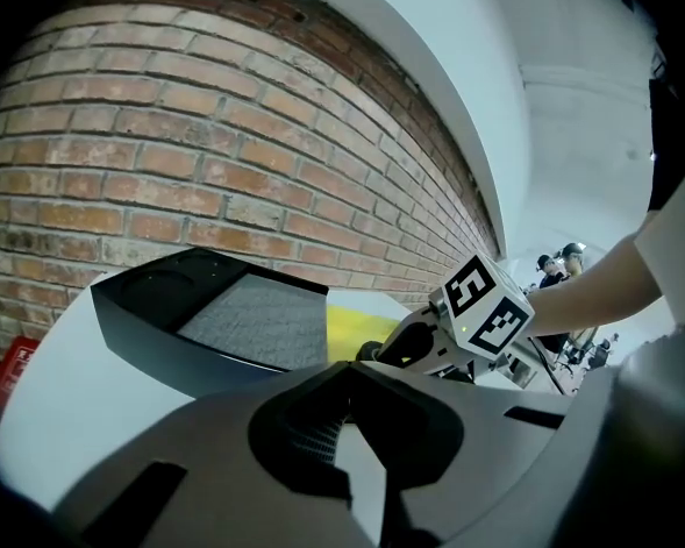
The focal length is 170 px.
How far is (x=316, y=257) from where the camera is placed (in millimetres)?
449

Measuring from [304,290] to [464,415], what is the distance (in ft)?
0.920

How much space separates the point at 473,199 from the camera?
87.0 cm

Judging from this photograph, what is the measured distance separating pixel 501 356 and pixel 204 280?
1.134ft

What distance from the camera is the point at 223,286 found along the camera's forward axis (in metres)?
0.201

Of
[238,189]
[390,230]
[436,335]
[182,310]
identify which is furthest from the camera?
[390,230]

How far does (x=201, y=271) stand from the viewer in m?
0.201

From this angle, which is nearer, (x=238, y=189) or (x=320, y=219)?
(x=238, y=189)

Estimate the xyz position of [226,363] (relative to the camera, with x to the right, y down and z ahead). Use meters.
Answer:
(-0.086, 0.065, 0.107)

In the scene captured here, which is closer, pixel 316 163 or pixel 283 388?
pixel 283 388

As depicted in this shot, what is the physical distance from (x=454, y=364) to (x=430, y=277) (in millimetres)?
827

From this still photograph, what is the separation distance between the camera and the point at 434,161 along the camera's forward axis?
0.551 meters

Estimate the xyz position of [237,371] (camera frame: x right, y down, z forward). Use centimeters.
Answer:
(-7.8, 7.3, 11.0)

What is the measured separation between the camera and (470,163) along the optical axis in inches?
24.20

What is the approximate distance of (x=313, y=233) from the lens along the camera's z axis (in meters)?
0.416

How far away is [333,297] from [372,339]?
0.183 meters

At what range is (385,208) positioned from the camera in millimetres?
515

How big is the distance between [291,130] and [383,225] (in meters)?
0.362

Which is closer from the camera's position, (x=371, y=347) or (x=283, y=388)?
(x=283, y=388)

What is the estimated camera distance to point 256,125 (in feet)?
0.829

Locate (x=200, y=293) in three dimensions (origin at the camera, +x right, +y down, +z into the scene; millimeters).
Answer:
(-153, 21, 160)

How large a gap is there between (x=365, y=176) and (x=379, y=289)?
397mm

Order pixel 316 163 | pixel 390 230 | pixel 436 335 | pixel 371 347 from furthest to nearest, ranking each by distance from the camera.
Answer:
pixel 390 230 > pixel 316 163 > pixel 371 347 > pixel 436 335
